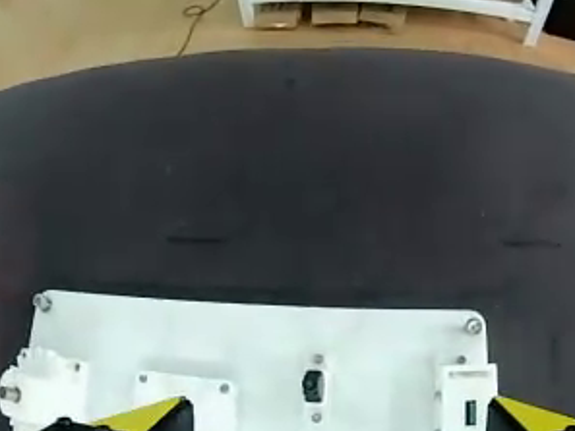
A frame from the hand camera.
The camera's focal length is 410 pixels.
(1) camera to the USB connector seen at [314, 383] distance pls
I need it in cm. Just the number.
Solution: 18.6
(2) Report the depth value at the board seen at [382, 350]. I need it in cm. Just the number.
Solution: 20.7
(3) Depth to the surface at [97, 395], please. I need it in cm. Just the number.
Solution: 21.5
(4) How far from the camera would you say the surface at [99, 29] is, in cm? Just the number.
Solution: 156.1
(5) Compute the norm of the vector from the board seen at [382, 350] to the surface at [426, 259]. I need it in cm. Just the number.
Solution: 6.4
